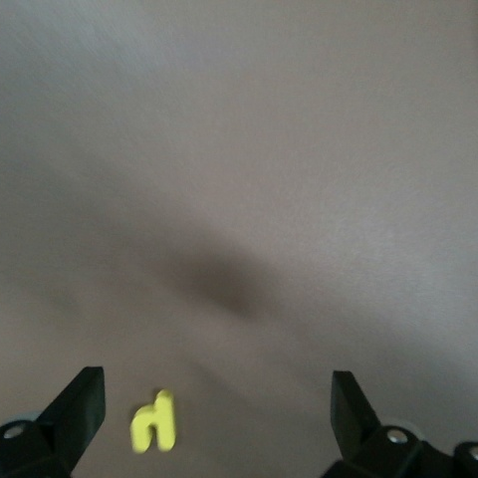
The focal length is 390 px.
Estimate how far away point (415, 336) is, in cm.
22.4
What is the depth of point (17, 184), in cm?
20.0
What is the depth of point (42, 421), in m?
0.113
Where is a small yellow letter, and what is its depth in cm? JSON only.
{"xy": [155, 421], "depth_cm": 22.0}
